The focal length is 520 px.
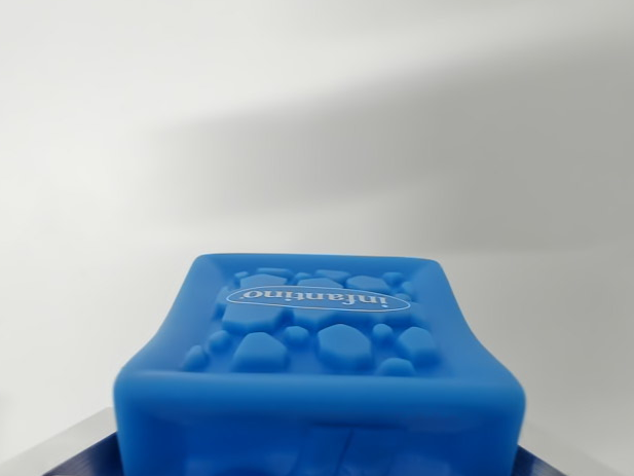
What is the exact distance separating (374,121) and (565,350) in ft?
0.444

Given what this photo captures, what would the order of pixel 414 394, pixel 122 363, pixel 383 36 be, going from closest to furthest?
pixel 414 394, pixel 383 36, pixel 122 363

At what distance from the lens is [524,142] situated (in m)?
0.211

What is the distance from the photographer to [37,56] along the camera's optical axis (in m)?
0.204

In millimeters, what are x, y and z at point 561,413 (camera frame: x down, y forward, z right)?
(83, 245, 115)

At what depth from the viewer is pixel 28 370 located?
0.242m

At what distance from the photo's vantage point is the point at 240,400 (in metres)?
0.071

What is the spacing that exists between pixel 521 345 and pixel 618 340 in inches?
1.70

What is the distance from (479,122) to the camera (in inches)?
8.23

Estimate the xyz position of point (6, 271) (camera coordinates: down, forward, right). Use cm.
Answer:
(1.5, 22.9, -13.5)

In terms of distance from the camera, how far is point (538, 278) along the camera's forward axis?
0.227 m

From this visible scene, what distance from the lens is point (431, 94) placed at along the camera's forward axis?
206 mm

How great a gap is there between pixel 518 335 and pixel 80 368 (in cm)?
20.0

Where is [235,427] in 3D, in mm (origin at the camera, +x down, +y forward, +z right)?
(26, 72, -11)

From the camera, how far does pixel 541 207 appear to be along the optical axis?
21.8 cm

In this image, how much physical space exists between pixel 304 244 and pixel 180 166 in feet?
0.200

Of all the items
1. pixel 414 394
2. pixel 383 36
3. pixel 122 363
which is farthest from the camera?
pixel 122 363

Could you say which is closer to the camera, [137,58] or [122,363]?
[137,58]

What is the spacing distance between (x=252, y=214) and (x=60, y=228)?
0.082 m

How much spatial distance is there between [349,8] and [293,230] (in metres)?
0.090

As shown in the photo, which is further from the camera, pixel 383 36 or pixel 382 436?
pixel 383 36

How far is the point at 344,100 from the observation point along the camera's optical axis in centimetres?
20.7

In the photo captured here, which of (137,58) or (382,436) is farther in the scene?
(137,58)
